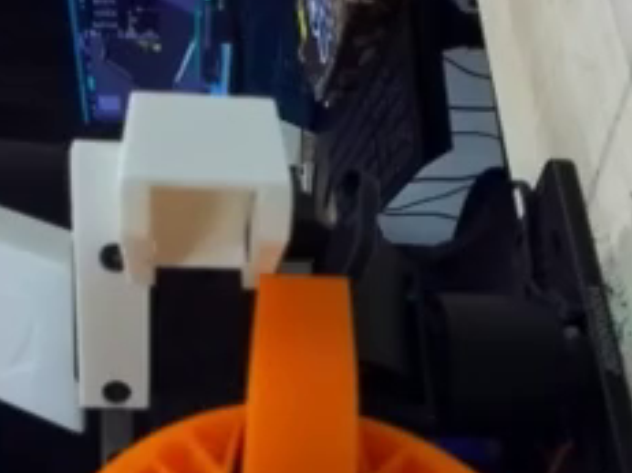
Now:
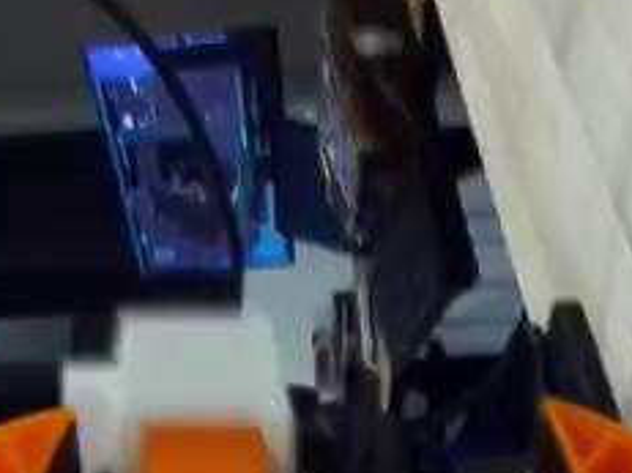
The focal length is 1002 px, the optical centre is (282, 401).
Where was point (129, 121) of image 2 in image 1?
out of view
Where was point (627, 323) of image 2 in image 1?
[624, 182]
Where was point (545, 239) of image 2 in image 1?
[542, 99]
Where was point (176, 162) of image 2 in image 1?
[133, 8]
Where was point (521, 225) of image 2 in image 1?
[516, 86]
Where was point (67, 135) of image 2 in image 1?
out of view
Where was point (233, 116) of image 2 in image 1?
out of view
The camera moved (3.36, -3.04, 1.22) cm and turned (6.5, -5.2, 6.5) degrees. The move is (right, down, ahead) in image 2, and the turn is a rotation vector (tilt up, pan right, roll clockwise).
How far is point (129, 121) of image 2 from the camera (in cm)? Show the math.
Match in image 1: out of view, so can't triangulate
Depth ~ 189.6 cm
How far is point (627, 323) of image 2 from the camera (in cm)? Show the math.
Match in image 1: (624, 182)
Lens distortion: small
With the camera's turn undone = (624, 182) rotated by (-6.5, 5.2, -6.5) degrees = (699, 250)
Shift in y = 250 - 323 = -73 px
Pixels from centre = 250 - 401 = -151 px
Depth = (focal length * move down - pixels from centre * move ahead) / shift = (1002 * (-3.04) - (-151) * 1.22) / (-73) = (-3046.08 - (-184.22)) / (-73) = -2861.86 / (-73) = 39.2 cm
